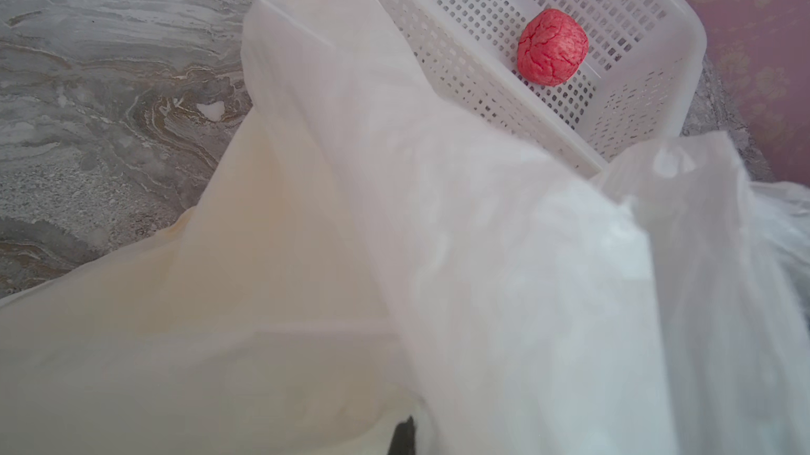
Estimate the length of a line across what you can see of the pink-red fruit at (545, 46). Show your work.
Actual size ≈ 7.3 cm
Edges: (522, 32), (579, 67)
Size in pixels = √((579 - 522)² + (67 - 32)²) = 67 px
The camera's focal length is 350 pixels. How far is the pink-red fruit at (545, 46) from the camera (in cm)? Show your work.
Distance from the camera = focal length × actual size / size in pixels = 350 × 7.3 / 67 = 38.1 cm
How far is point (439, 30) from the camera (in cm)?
27.3
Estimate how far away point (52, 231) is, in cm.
24.8
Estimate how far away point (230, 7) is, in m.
0.333
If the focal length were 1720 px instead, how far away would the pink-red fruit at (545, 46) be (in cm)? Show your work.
Distance from the camera = focal length × actual size / size in pixels = 1720 × 7.3 / 67 = 187.4 cm
